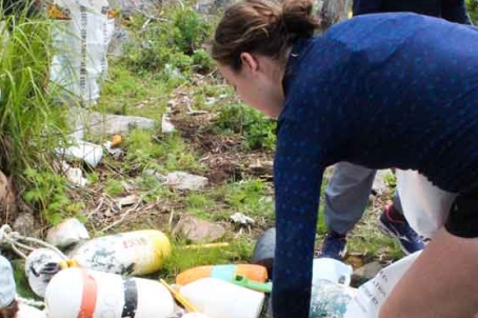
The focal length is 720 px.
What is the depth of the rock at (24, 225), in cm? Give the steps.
Edge pixels: (11, 226), (36, 226)
Real size ≈ 12.2 cm
Apparent size = 36 - 11 = 25 px
Distance = focal length × real size / apparent size = 720 × 12.2 / 25 = 351.4 cm
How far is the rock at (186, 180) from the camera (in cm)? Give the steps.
Edge pixels: (164, 177), (207, 185)
Real size ≈ 25.3 cm
Apparent size = √((207 - 164)² + (185 - 177)²) = 44 px
Distance = focal length × real size / apparent size = 720 × 25.3 / 44 = 414.0 cm
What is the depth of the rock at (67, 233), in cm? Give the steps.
Edge pixels: (46, 241), (84, 225)
Real size ≈ 19.9 cm
Apparent size = √((84 - 46)² + (241 - 225)²) = 41 px
Distance = focal length × real size / apparent size = 720 × 19.9 / 41 = 349.5 cm
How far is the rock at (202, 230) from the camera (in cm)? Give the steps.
Edge pixels: (176, 222), (223, 236)
Real size ≈ 25.0 cm
Apparent size = √((223 - 176)² + (236 - 222)²) = 49 px
Distance = focal length × real size / apparent size = 720 × 25.0 / 49 = 367.3 cm
